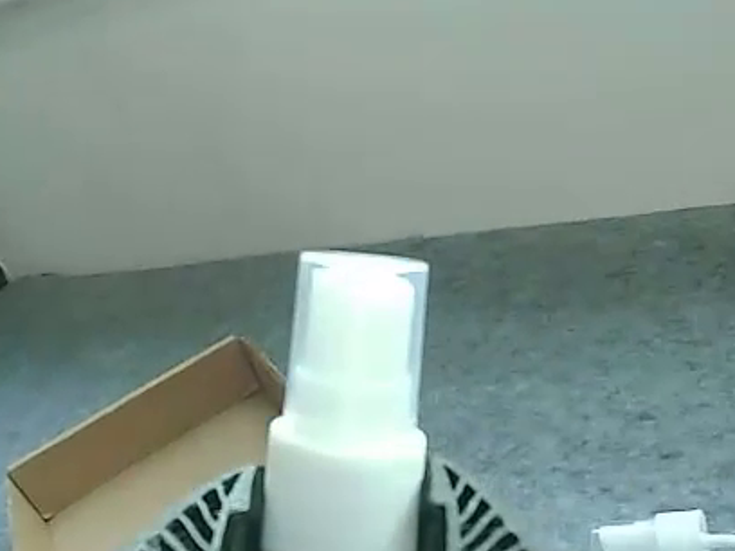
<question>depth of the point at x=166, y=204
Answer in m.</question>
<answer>About 0.674m from the camera.</answer>
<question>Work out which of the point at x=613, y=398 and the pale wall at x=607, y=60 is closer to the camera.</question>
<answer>The point at x=613, y=398, by the look of it.</answer>
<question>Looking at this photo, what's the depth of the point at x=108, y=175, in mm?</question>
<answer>It's roughly 679mm from the lens.</answer>
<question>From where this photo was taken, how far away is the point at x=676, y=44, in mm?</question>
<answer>Roughly 458mm from the viewpoint.</answer>
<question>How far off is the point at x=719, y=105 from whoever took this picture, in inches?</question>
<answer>18.4in or so.</answer>
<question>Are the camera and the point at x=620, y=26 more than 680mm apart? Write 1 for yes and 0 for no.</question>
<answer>0</answer>
